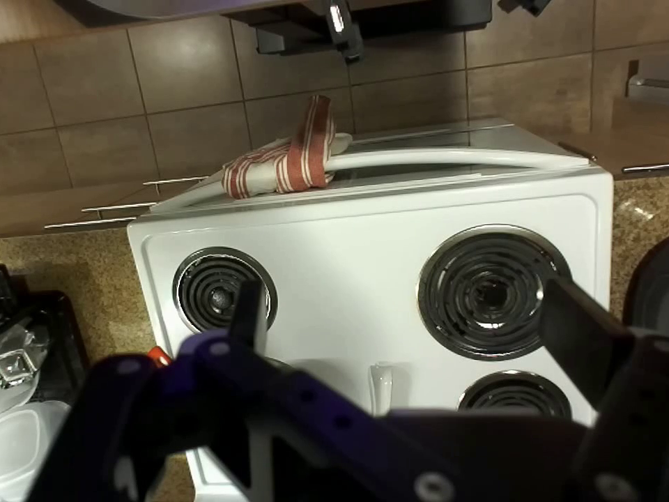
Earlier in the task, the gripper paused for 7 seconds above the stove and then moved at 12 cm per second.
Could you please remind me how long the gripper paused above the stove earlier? 7 seconds
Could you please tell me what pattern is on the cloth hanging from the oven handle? Red and white stripes
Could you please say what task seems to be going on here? Handling something on the stovetop
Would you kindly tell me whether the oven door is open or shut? The oven door is shut.
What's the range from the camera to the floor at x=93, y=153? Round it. About 172 cm.
